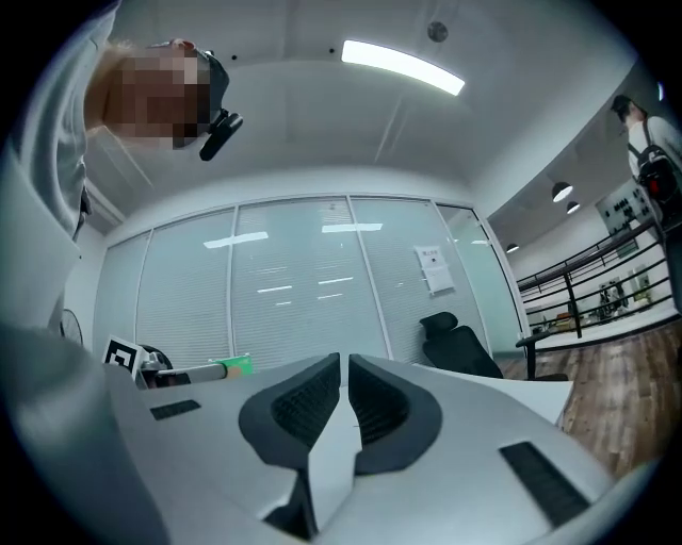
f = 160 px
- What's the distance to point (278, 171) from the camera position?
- 1690 millimeters from the camera.
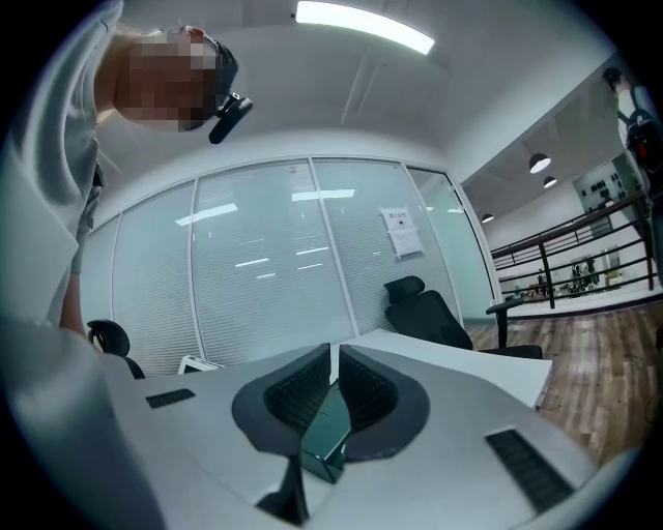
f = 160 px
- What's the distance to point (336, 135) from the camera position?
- 1628 millimeters from the camera.
